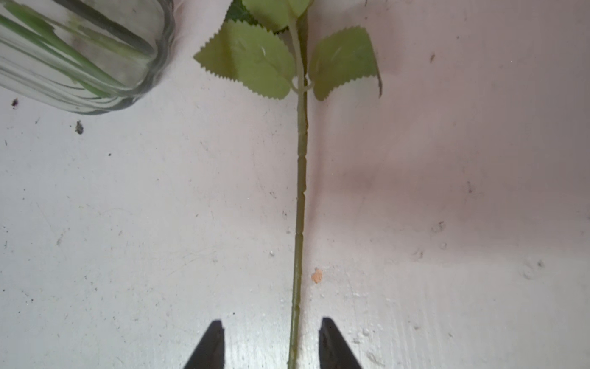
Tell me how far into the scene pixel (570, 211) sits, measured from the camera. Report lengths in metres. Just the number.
0.133
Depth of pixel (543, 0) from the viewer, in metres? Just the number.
0.131
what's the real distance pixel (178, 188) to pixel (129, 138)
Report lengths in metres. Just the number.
0.049
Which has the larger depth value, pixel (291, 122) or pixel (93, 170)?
pixel (93, 170)
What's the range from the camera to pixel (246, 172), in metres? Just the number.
0.164
